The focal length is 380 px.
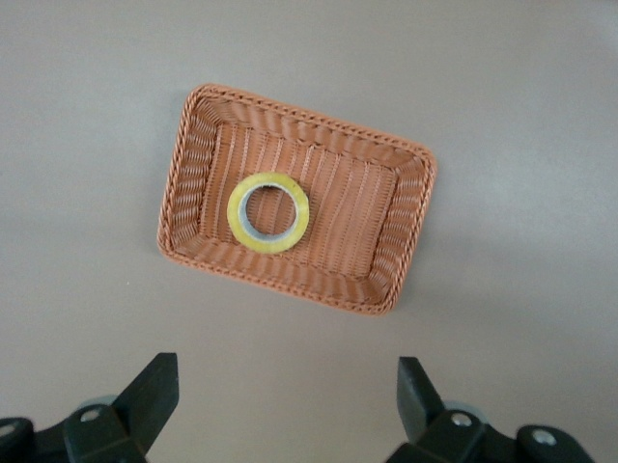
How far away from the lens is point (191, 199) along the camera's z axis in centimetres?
54.4

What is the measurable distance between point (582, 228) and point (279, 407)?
21.93 inches

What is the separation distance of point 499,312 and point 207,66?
58.2 centimetres

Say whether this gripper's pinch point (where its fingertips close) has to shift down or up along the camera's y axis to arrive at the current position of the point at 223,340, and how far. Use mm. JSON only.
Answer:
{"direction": "down", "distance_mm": 106}

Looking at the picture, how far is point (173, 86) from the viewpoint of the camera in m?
0.54

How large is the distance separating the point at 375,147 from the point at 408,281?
0.21 m

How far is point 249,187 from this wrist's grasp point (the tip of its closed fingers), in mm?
372

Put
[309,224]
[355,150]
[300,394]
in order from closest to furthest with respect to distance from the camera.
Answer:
[355,150], [309,224], [300,394]

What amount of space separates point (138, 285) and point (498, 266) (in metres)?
0.56

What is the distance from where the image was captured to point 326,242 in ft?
1.87

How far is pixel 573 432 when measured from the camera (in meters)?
0.62

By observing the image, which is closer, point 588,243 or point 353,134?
point 353,134

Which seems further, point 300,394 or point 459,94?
point 300,394

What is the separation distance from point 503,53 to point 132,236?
613mm

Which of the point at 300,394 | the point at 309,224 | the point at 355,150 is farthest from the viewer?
the point at 300,394

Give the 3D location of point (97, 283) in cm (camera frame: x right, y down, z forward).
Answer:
(-33.6, 7.4, 58.1)

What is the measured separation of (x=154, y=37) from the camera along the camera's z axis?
0.53 meters

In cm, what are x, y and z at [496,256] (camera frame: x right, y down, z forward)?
(28.7, 3.2, 57.8)

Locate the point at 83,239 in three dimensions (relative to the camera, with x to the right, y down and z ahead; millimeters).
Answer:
(-352, 6, 572)

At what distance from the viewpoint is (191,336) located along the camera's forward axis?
1.950ft

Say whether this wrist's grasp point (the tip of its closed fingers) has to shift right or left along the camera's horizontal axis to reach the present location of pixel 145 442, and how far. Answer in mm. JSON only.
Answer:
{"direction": "left", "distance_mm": 45}

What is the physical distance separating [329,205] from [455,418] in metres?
0.47

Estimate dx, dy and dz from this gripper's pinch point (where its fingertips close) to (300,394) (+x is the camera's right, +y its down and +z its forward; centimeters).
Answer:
(-0.8, 19.8, 44.5)

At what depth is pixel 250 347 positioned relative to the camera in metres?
0.60

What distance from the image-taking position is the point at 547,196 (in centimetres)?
56.5

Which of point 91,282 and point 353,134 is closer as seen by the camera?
point 353,134

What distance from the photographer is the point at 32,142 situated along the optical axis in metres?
0.55
